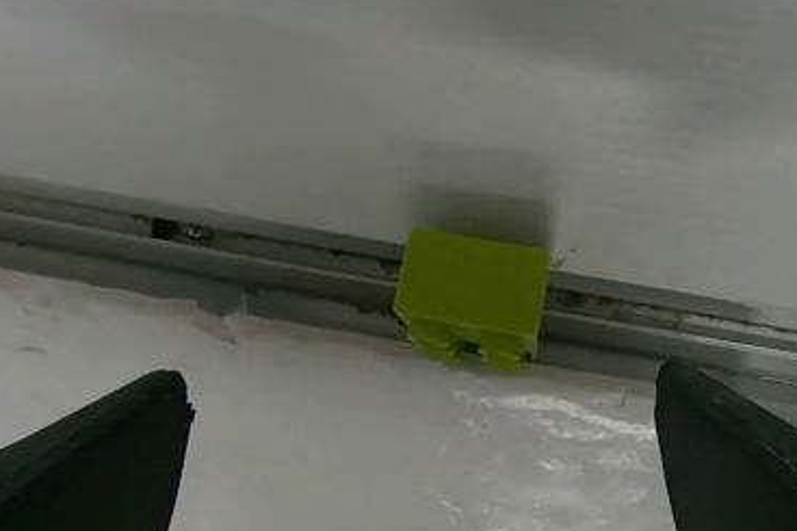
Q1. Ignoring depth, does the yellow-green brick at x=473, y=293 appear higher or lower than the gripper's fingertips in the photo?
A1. higher

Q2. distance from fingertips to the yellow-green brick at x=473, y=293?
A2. 4.0 centimetres

